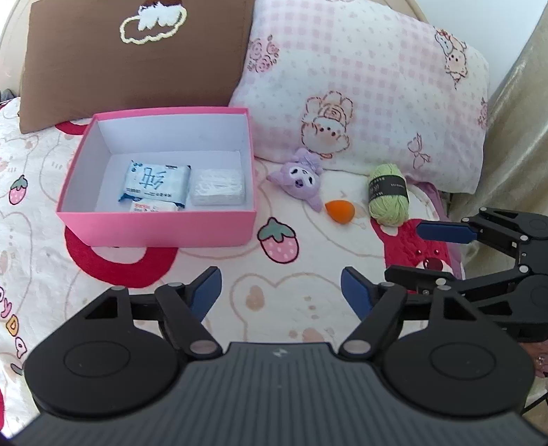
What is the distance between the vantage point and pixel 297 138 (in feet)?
1.503

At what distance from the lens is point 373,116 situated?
17.60 inches

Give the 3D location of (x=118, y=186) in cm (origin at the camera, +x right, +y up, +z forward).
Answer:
(-28.0, 6.3, 40.6)

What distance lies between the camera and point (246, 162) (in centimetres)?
39.9

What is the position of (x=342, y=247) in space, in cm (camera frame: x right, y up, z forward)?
(11.4, -4.0, 42.1)

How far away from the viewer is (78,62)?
354mm

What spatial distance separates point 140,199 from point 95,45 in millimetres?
357

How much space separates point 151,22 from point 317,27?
314mm

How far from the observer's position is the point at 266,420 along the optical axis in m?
0.040

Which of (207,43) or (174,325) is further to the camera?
(207,43)

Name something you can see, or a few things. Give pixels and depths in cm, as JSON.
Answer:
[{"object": "pink box", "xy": [157, 225], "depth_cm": 30.9}, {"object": "plush toy", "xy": [299, 178], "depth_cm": 43.6}, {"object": "bed", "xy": [304, 295], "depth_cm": 36.9}]

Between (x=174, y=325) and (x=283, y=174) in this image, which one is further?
(x=283, y=174)

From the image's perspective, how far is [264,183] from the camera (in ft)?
1.510

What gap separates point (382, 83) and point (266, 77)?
0.222 m

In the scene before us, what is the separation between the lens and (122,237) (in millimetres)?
326

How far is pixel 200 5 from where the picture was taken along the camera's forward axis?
13.10 inches

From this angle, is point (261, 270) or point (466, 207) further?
point (466, 207)

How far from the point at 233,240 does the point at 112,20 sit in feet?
1.632
